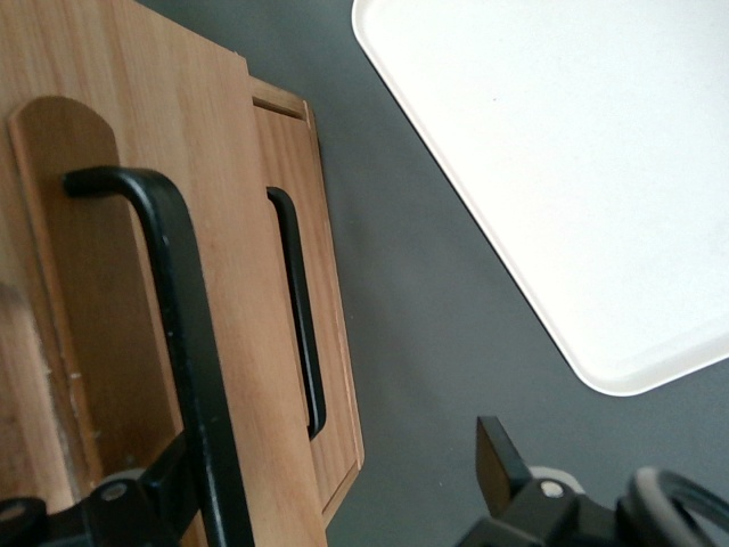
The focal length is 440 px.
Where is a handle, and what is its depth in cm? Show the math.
Pixel: (279, 198)
Opposite edges: (279, 189), (320, 430)
Apparent span = sqrt((320 - 279)^2 + (430 - 189)^2) = 244 px
Real span ≈ 15.7 cm
Distance from the camera = focal length * real span / apparent span = 440 * 15.7 / 244 = 28.3 cm
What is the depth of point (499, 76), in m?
0.33
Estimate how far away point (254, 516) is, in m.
0.18
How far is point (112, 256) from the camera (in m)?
0.14
